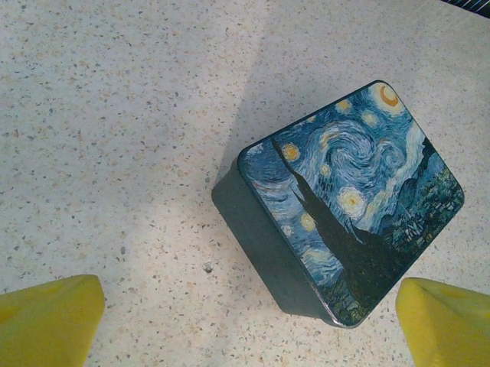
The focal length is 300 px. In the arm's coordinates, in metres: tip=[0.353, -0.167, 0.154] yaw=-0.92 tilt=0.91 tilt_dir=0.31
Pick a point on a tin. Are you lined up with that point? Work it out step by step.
Tin: at (344, 206)
Where the gripper would land if lowered straight down: (174, 294)
Offset right in the image ≈ 0.097 m
Offset up in the image ≈ 0.056 m
Image right, in the arm's axes = (cos(yaw), sin(yaw)) = (cos(-0.92), sin(-0.92)) = (0.606, -0.796)
Image up, in the arm's axes = (-sin(yaw), cos(yaw)) = (0.796, 0.606)
Move = offset right × image right + offset up × image up = 0.097 × (0.606, -0.796) + 0.056 × (0.796, 0.606) = (0.103, -0.043) m
Target = tip + move = (0.353, -0.167) + (0.103, -0.043) = (0.456, -0.210) m
Distance to move = √(0.103² + (-0.043)²) = 0.112 m
Lined up (within 0.02 m)? 0.112 ≥ 0.02, so no
